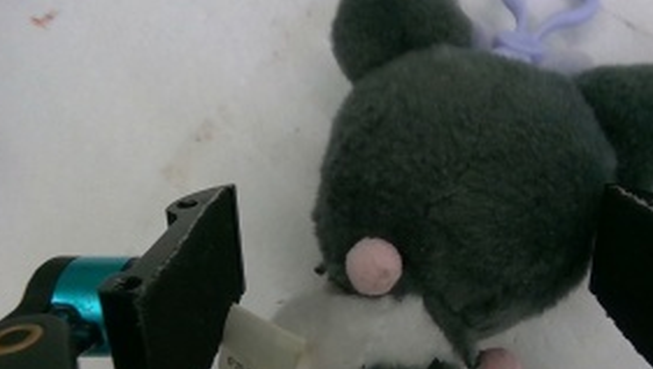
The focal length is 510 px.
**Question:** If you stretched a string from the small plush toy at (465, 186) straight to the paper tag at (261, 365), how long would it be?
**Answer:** 47 millimeters

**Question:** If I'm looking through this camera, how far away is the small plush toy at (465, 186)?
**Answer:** 87 millimeters

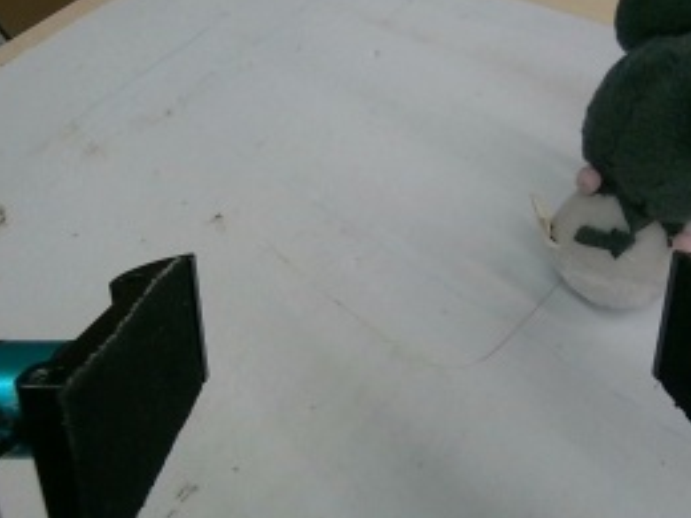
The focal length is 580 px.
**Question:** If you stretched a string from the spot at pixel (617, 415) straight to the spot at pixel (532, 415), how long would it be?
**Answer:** 31 millimeters

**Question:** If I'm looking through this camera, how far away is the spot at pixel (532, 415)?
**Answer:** 216 millimeters

